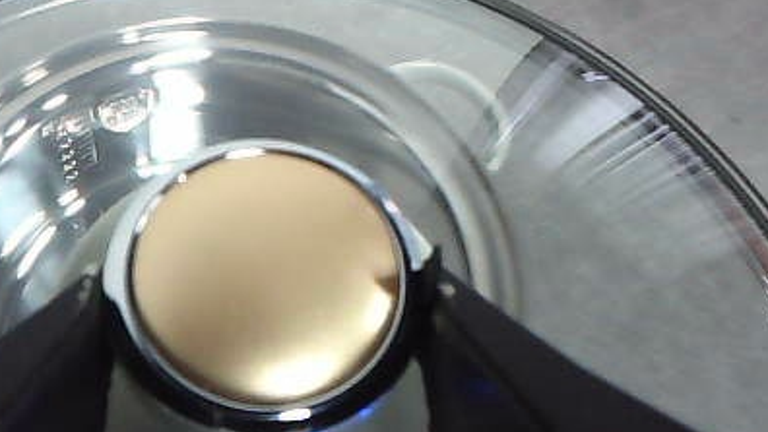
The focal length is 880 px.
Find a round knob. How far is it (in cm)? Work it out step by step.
Location: (264, 264)
Endpoints: (130, 278), (402, 278)
Apparent span = 402 − 130 = 272 px
Physical span ≈ 3.6 cm
Distance from the camera = focal length × physical span ÷ apparent span = 880 × 3.6 ÷ 272 = 11.6 cm
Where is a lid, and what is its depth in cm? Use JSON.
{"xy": [204, 157], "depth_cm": 12.8}
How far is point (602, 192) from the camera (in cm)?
21.8
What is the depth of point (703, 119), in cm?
57.2
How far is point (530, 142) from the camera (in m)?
0.23
